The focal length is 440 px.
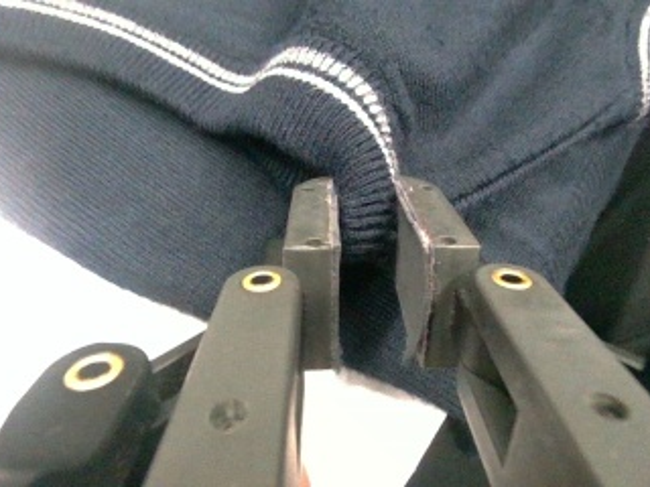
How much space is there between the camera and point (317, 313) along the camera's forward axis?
86 mm

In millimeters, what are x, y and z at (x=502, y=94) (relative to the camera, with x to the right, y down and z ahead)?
(60, -51, 147)

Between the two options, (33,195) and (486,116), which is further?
(486,116)

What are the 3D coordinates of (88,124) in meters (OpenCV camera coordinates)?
(-0.067, -0.034, 0.126)

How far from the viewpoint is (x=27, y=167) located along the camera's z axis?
118 mm

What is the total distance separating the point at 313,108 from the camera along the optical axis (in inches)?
4.38

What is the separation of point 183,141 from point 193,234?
31 mm

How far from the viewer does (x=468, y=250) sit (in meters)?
0.084

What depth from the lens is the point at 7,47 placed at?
0.440 feet

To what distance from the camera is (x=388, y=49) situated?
121mm

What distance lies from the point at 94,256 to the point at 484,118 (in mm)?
120

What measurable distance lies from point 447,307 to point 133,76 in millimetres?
112

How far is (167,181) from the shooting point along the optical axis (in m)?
0.120

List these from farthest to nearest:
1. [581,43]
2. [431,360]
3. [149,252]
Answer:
1. [581,43]
2. [149,252]
3. [431,360]

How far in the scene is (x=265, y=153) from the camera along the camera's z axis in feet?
0.412

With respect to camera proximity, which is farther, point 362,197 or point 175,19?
point 175,19

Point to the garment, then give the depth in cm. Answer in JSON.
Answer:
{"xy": [476, 92], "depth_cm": 14.5}
